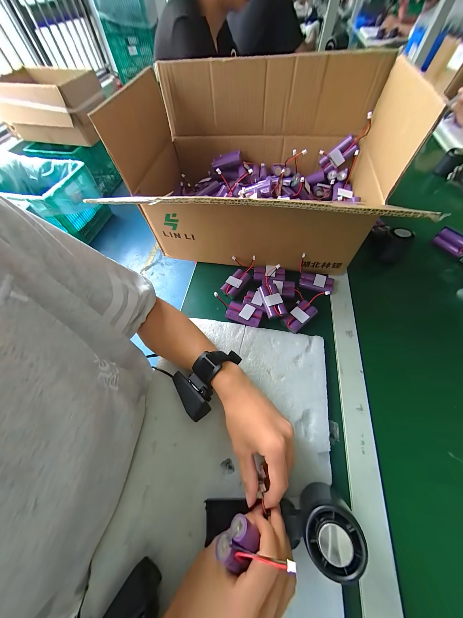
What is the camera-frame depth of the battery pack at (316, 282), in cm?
40.7
